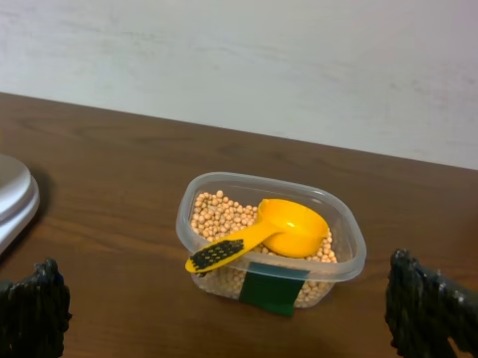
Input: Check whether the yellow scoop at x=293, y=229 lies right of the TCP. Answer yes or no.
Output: Yes.
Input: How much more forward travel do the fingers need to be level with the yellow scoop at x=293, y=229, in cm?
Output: 17.0 cm.
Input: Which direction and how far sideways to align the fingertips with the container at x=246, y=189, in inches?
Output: 1.0 in to the right.
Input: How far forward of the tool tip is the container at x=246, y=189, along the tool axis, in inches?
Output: 8.9 in.
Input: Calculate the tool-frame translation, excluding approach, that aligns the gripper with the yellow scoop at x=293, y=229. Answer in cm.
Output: 6.4 cm to the right / 9.0 cm down.
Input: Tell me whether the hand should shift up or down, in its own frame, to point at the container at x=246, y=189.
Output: Down.
